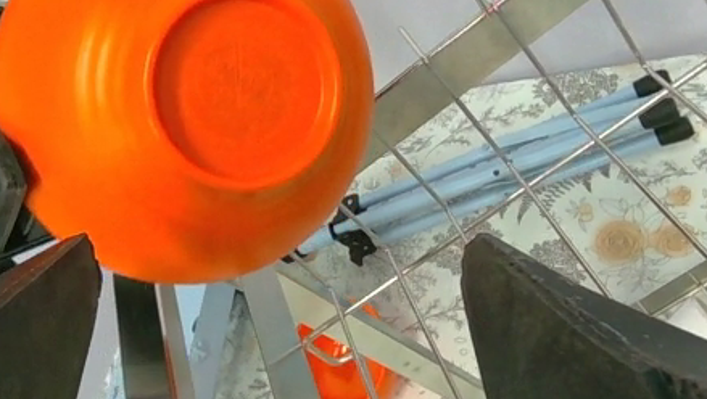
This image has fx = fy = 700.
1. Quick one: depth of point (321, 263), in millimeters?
~759 millimeters.
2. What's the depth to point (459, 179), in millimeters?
~628 millimeters.
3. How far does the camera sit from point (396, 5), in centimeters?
~66.2 centimeters.
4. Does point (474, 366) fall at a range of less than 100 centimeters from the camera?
Yes.
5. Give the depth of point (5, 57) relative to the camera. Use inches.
~6.4 inches.
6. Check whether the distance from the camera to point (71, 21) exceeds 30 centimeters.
No.
